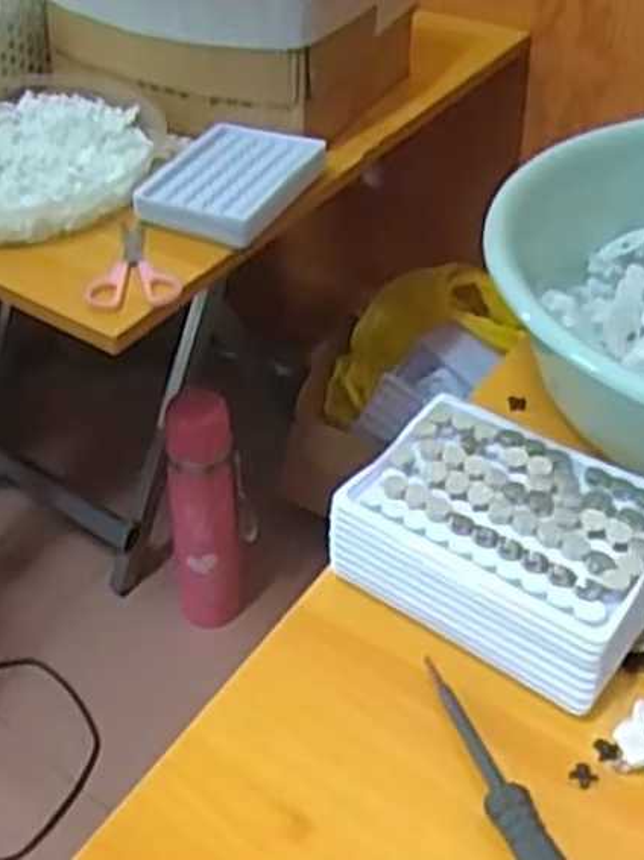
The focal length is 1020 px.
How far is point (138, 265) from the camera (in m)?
0.710
